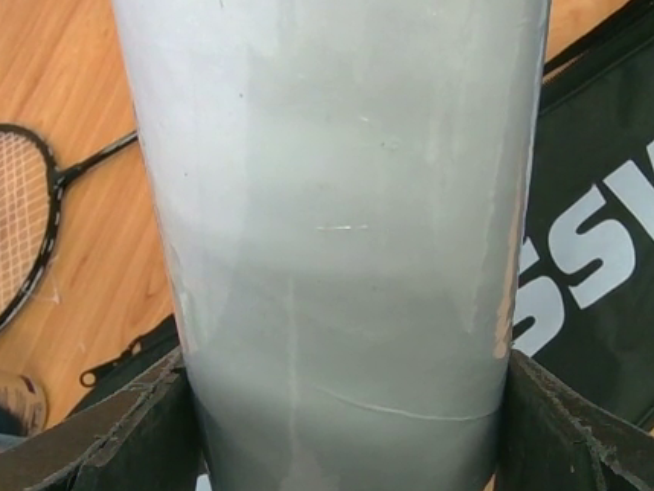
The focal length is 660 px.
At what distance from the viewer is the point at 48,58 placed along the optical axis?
56.5cm

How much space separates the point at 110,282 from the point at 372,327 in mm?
381

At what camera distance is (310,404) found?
0.326 ft

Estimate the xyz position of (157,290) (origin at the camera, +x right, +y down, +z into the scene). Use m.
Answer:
(-0.107, 0.029, 0.424)

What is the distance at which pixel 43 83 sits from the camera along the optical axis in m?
0.555

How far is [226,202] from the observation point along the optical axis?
0.288 feet

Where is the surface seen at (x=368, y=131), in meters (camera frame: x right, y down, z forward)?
(0.005, -0.014, 0.080)

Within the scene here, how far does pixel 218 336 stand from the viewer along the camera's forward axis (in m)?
0.101

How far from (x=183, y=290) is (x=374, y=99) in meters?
0.044

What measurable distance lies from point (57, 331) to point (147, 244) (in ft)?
0.281

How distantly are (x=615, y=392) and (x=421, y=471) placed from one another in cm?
21.3

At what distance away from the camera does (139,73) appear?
8.9cm

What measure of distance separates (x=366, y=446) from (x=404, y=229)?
37 millimetres

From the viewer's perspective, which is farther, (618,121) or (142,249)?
(142,249)

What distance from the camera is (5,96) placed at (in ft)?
1.868

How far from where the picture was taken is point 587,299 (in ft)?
0.998

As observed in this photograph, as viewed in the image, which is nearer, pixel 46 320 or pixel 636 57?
pixel 636 57

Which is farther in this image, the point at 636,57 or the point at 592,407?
the point at 636,57

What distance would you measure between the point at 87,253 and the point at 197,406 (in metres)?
0.371

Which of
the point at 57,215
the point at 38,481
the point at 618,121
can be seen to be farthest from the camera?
the point at 57,215

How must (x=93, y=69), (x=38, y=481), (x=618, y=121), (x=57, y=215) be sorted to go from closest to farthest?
(x=38, y=481)
(x=618, y=121)
(x=57, y=215)
(x=93, y=69)

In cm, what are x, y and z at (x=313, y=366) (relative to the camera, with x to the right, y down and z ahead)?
(-0.2, 1.8, 9.6)

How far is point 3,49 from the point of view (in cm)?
59.6
